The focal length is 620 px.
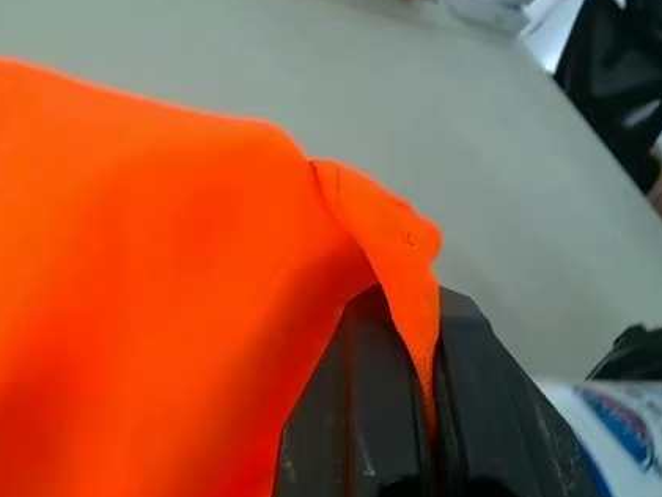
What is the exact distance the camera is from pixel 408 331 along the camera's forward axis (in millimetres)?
72

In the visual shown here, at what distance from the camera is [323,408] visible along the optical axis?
2.61 inches

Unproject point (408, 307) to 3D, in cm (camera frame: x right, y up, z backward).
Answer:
(0.9, -0.7, -7.4)

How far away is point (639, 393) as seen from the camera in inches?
6.38

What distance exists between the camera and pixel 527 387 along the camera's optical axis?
0.219ft

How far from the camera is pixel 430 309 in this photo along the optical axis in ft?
0.24

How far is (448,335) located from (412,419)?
1.2 cm

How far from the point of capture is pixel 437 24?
59.5cm

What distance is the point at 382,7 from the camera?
516mm

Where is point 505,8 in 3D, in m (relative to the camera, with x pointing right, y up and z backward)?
(0.205, 0.282, -0.725)

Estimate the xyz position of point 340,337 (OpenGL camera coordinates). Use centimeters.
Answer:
(0.1, -1.1, -7.4)

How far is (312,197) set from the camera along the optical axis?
0.09m

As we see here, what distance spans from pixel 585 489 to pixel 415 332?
0.079 ft

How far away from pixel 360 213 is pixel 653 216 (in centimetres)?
79.6

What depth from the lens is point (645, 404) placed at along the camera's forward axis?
15.7 centimetres

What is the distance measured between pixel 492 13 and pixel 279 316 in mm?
703
